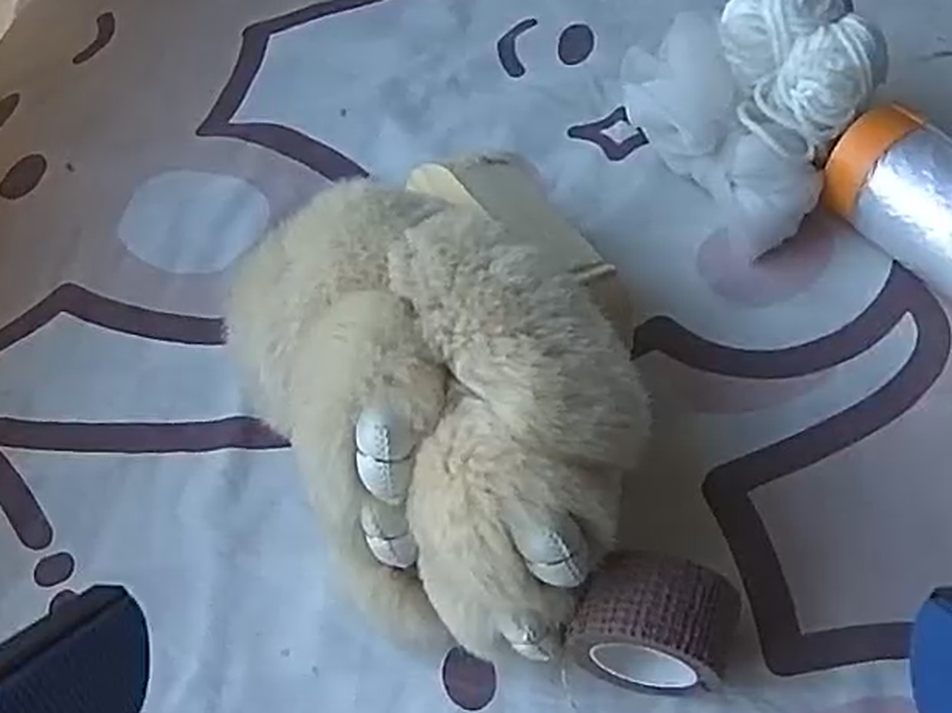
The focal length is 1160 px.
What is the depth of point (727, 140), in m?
0.385
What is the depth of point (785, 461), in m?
0.348
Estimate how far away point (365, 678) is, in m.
0.320
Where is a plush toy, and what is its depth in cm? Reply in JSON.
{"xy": [450, 389], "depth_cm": 28.7}
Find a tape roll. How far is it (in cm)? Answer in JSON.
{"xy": [656, 620], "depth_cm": 28.1}
